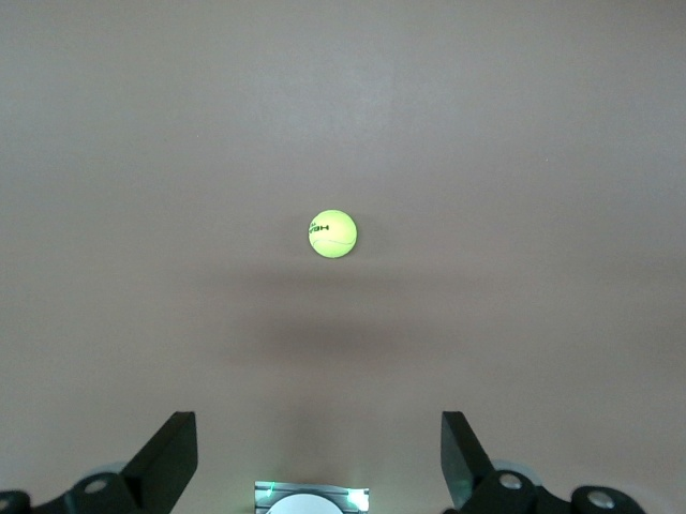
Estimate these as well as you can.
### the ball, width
Approx. 6.6 centimeters

